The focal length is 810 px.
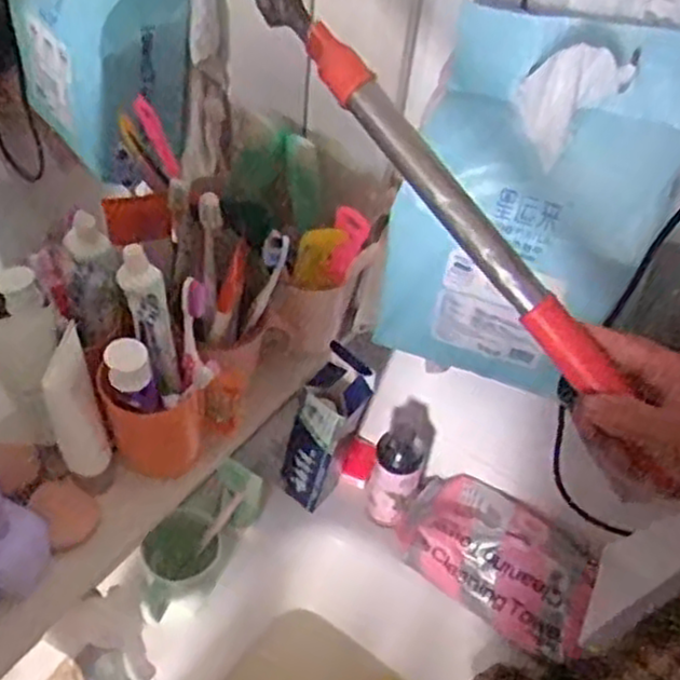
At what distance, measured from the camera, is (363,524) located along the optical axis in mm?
982

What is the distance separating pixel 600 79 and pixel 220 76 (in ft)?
1.26

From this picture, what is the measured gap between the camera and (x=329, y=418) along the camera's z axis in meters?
0.81

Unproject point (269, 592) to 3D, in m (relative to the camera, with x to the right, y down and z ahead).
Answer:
(-0.087, 0.310, 0.982)

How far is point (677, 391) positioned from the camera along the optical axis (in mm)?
448

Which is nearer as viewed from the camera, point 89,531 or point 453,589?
point 89,531

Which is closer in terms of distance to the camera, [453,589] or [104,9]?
[104,9]

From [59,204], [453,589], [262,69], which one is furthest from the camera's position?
[59,204]

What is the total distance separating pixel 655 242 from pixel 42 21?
0.58 m

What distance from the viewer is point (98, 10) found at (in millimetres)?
711

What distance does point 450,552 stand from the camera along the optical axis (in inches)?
34.37

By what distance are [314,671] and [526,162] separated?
684 millimetres

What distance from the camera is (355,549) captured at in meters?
0.98

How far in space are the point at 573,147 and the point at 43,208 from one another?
71.6 centimetres

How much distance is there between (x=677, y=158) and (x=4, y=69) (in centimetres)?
70.6

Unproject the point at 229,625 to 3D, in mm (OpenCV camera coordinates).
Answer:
(-135, 349, 974)

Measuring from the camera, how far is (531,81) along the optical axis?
53.2 cm

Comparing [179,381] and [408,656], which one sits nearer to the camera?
[179,381]

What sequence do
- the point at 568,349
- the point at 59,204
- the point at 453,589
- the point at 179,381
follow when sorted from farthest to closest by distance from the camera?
the point at 59,204
the point at 453,589
the point at 179,381
the point at 568,349

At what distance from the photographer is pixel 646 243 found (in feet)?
1.86

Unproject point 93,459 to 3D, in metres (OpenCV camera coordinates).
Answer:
(-0.199, 0.097, 0.649)

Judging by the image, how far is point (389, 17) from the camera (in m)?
0.63

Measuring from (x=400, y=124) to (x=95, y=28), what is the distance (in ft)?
1.26
